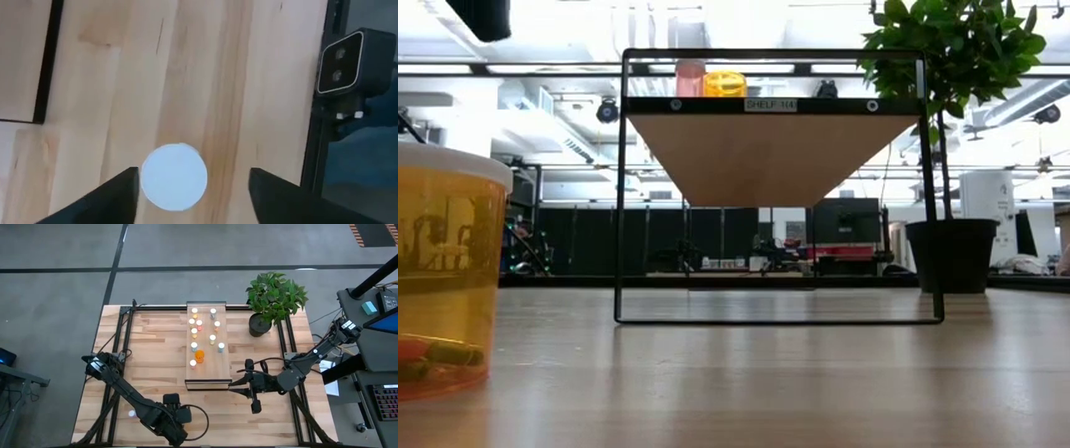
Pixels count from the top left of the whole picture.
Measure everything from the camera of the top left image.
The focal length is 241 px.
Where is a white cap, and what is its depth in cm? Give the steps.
Pixel: (173, 177)
Edges: (173, 143), (173, 210)
Span in the image = 210 − 143 = 67 px
Real span ≈ 4.5 cm
Distance from the camera = focal length × real span ÷ span in the image = 241 × 4.5 ÷ 67 = 16.2 cm
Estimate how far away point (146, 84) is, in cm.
22.8
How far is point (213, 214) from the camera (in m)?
0.23
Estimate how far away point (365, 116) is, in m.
0.19
